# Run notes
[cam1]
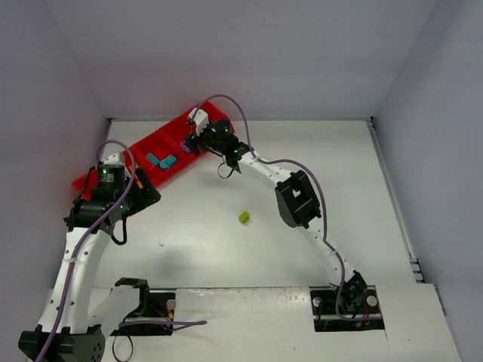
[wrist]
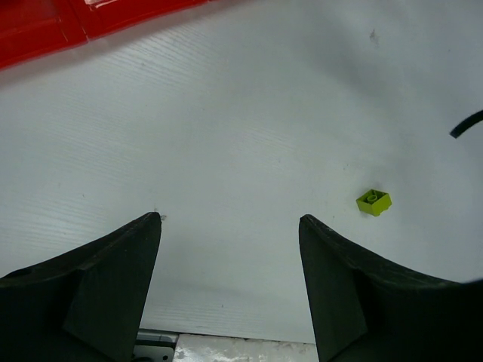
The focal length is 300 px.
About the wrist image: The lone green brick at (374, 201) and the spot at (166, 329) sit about 0.317m from each other.
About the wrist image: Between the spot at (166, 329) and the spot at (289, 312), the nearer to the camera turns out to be the spot at (166, 329).
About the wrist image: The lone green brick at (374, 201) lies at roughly 0.403m from the camera.
